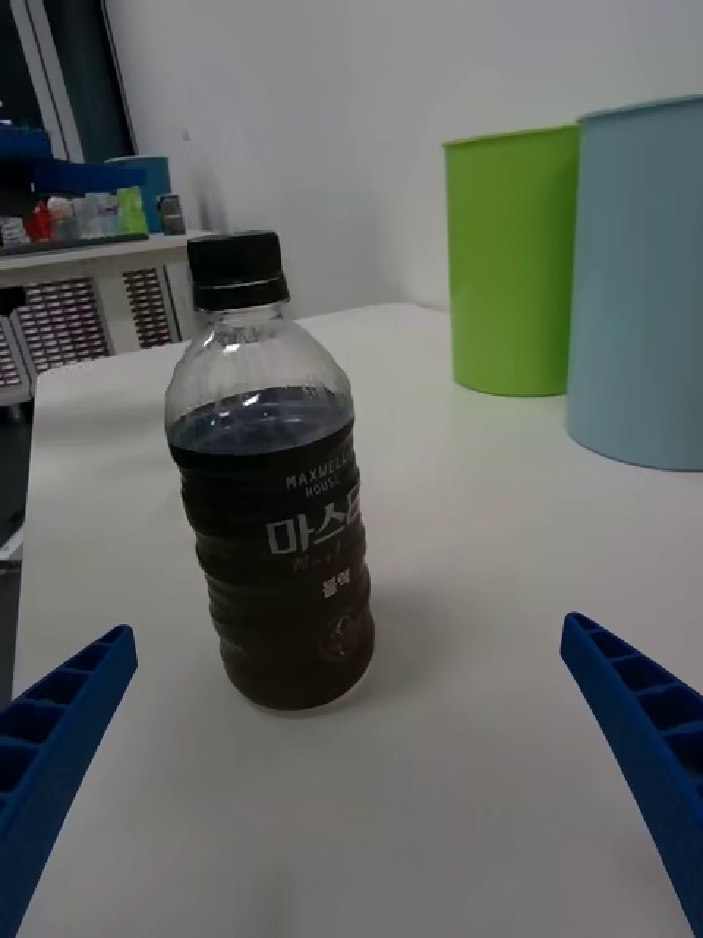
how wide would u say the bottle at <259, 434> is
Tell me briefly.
A grasp on the bottle at <259, 434> requires a jaw opening of about 6.0cm.

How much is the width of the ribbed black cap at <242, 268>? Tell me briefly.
The true width of the ribbed black cap at <242, 268> is 2.9cm.

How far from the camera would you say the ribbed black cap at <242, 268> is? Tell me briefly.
The distance between the lens and the ribbed black cap at <242, 268> is 17.6cm.

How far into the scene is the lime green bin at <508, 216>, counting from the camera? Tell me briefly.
In camera coordinates, the lime green bin at <508, 216> has a depth of 47.6cm.

